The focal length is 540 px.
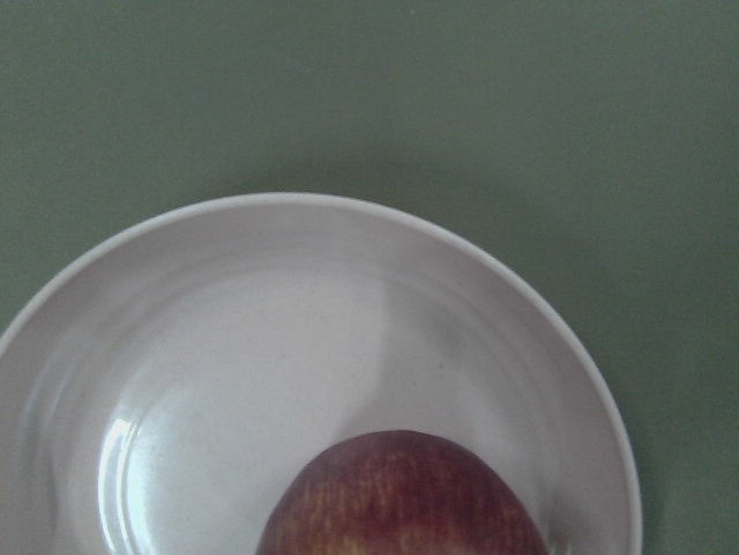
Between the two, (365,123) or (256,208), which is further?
(365,123)

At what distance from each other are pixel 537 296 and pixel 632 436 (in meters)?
0.069

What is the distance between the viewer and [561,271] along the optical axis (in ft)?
0.558

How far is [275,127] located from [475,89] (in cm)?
6.3

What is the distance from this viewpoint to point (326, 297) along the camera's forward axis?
0.166 m

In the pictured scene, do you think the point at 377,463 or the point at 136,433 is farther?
the point at 136,433

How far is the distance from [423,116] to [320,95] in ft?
0.107

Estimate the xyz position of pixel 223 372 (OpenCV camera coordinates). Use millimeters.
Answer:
(-46, 29, 170)

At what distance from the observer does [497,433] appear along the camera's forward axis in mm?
169

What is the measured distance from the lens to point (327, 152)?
0.551 feet

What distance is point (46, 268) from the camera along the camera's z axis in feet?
0.572

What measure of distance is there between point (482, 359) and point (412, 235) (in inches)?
1.82

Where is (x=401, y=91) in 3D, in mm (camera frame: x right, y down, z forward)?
(10, -58, 166)

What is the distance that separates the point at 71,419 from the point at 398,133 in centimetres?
13.7

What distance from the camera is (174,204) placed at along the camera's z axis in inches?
6.73

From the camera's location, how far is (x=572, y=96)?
6.47 inches

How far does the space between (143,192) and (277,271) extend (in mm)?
51

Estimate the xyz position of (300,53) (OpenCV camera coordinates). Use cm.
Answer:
(-2.1, -7.0, 16.5)

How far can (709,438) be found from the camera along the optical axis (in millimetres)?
175

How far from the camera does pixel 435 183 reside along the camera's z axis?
16.8cm
